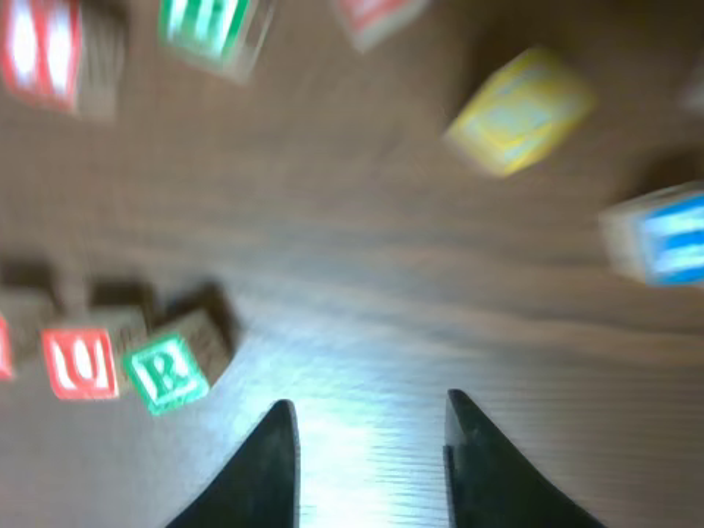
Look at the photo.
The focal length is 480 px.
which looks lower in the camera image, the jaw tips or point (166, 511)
Point (166, 511).
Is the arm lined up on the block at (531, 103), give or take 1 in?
no
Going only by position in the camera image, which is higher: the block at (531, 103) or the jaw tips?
The block at (531, 103).
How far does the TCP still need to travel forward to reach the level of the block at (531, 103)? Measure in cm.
About 11 cm.
